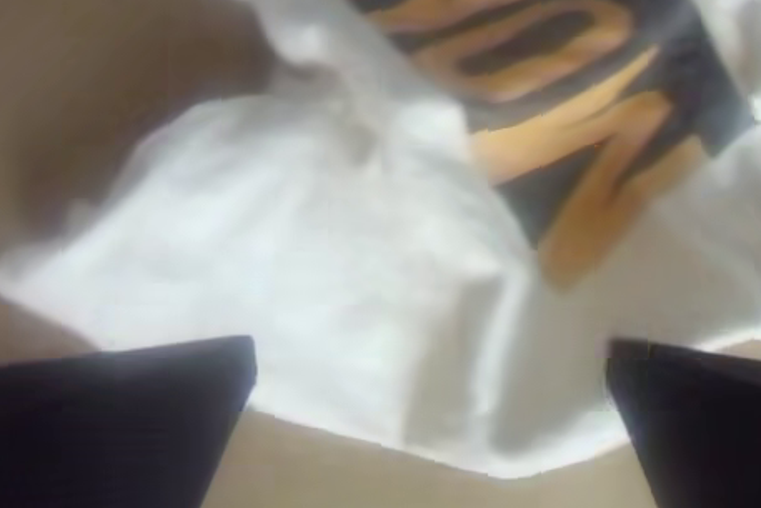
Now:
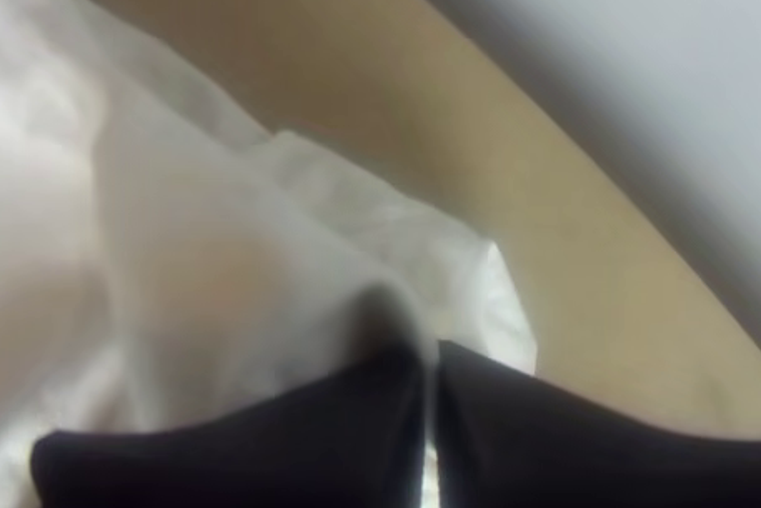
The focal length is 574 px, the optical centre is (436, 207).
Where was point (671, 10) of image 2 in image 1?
out of view
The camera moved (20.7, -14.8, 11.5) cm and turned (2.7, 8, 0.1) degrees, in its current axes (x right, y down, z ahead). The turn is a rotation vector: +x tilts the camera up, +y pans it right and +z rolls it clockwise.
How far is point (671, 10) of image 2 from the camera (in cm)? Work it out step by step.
Same point in image 1: out of view, so can't triangulate
Estimated depth ≈ 30.7 cm
